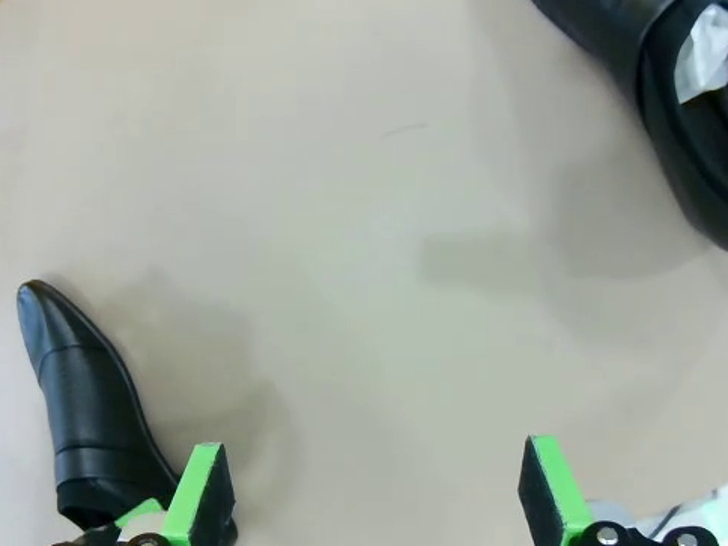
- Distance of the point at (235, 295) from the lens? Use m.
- Approx. 0.359m
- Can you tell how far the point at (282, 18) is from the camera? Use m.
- Approx. 0.315m
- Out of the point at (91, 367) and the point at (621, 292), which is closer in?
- The point at (621, 292)
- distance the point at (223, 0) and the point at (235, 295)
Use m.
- Approx. 0.198m
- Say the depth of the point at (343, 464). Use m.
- Approx. 0.365m
